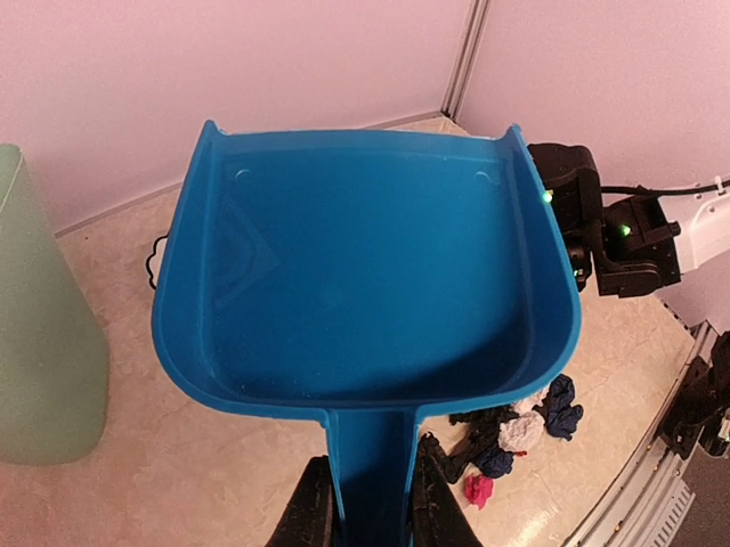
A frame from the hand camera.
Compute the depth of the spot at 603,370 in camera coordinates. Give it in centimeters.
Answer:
48.0 cm.
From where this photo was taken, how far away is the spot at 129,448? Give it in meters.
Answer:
0.340 m.
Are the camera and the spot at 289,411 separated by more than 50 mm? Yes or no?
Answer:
Yes.
